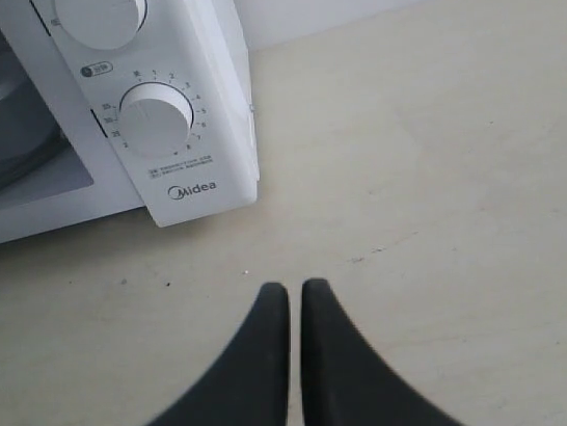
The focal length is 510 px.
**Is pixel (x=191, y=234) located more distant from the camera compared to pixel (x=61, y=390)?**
Yes

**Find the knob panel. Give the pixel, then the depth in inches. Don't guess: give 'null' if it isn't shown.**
(x=154, y=117), 12.4 inches

